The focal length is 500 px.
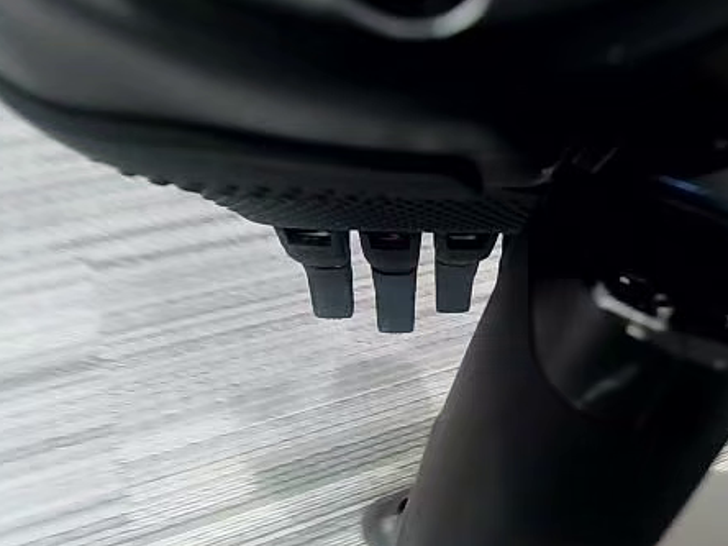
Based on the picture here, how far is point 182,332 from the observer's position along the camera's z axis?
1.723 feet

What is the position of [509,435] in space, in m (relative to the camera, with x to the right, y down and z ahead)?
(0.018, 0.020, 0.057)

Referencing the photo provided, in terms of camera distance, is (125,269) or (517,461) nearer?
(517,461)

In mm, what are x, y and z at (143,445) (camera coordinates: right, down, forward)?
(-203, 163, 492)

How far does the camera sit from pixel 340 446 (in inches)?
19.09

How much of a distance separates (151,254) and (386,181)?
0.53 metres

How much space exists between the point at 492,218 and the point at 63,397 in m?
0.54

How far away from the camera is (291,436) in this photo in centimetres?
49.0

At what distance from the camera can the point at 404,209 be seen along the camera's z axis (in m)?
0.08

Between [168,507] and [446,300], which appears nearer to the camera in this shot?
[446,300]

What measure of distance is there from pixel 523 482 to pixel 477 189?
1.48 inches

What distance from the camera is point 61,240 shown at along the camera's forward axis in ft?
1.82

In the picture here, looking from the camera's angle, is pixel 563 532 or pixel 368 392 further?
pixel 368 392

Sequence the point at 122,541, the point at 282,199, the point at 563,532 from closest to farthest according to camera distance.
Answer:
the point at 563,532, the point at 282,199, the point at 122,541

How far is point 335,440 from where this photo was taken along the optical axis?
1.599 feet

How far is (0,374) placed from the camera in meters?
0.51

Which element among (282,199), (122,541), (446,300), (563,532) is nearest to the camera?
(563,532)

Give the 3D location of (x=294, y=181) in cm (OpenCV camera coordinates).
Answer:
(-0.9, -1.2, 6.8)

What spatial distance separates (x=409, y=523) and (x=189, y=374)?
46.6cm

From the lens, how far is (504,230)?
0.08m

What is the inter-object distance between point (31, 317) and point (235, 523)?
27.7 cm

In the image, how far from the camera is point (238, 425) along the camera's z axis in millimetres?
495

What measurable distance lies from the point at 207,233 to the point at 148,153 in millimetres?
513
